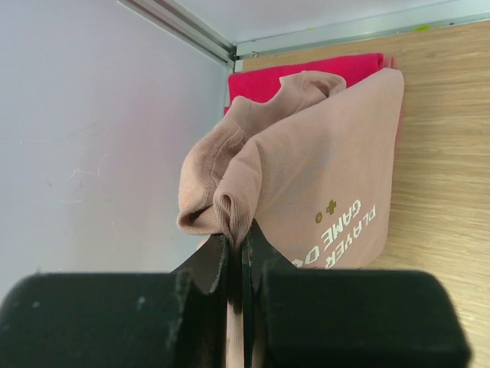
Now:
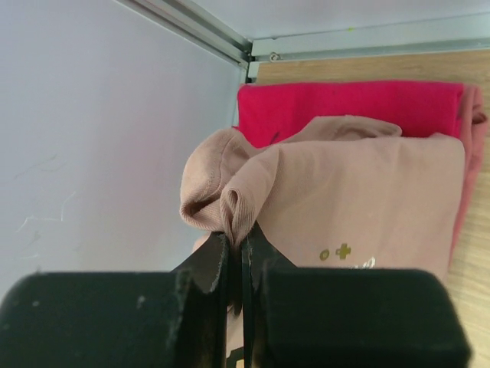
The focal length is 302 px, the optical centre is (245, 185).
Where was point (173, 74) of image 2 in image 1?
[176, 69]
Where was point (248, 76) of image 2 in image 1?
[234, 71]
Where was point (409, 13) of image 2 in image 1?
[348, 13]
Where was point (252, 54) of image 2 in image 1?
[236, 54]
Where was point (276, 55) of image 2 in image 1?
[256, 53]
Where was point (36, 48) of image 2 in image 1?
[83, 44]
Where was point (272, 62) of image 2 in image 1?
[253, 58]
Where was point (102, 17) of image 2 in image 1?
[126, 23]
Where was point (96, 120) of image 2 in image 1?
[122, 100]
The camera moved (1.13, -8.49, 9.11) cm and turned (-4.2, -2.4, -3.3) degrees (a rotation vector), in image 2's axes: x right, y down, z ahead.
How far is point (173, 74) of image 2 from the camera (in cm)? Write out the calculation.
In image 1: (176, 69)
Lens distortion: small
Without the rotation = (176, 69) rotated by (4.2, 2.4, 3.3) degrees = (195, 40)
Shift in y = 40 − 74 = -34 px
Pixels from centre = 40 − 185 = -145 px
Depth = (focal length × move down − pixels from centre × move ahead) / shift = (302 × (-8.49) − (-145) × 9.11) / (-34) = (-2563.98 − (-1320.95)) / (-34) = -1243.03 / (-34) = 36.6 cm
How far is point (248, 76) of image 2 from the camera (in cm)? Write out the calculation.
In image 1: (234, 71)
Lens distortion: small
Without the rotation = (234, 71) rotated by (4.2, 2.4, 3.3) degrees = (254, 45)
Shift in y = 45 − 76 = -31 px
Pixels from centre = 45 − 185 = -140 px
Depth = (focal length × move down − pixels from centre × move ahead) / shift = (302 × (-8.49) − (-140) × 9.11) / (-31) = (-2563.98 − (-1275.4)) / (-31) = -1288.58 / (-31) = 41.6 cm
